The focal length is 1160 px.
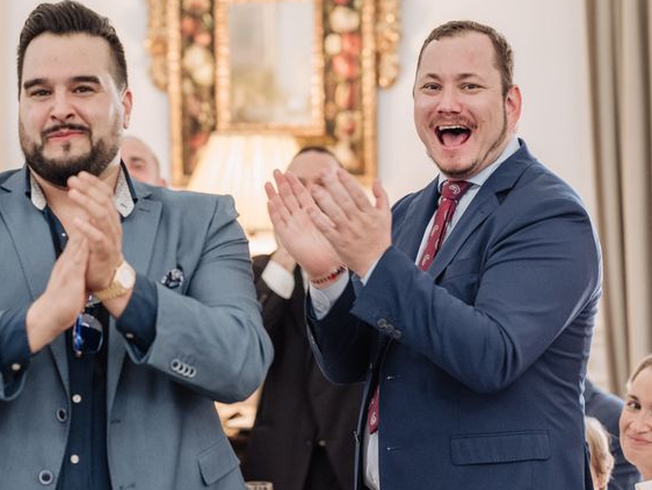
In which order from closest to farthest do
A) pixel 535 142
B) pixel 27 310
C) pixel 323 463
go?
pixel 27 310, pixel 323 463, pixel 535 142

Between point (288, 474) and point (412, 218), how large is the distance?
1371 mm

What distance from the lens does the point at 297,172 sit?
3.96m

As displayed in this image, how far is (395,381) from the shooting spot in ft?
7.00

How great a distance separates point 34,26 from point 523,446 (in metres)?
1.09

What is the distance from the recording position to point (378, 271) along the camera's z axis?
197 cm

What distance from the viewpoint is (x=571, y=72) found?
5.04m

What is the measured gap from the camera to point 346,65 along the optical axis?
201 inches

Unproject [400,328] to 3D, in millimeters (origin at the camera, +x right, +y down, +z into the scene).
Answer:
(126, 140, 1965)

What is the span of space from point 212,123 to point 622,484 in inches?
96.5

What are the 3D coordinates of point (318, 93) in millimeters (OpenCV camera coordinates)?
(-33, -664, 5095)

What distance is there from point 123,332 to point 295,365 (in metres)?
1.91

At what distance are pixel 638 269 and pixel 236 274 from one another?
314 cm

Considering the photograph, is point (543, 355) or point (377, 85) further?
point (377, 85)

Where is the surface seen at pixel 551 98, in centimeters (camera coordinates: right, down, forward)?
(98, -64, 505)

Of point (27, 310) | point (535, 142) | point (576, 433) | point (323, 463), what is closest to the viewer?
point (27, 310)

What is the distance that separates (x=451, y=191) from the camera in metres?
2.31

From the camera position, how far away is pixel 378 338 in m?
2.24

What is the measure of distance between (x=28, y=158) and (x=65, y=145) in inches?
2.7

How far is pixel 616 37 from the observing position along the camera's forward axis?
490 cm

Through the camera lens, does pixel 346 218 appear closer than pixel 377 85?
Yes

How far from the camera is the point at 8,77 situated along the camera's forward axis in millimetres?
5307
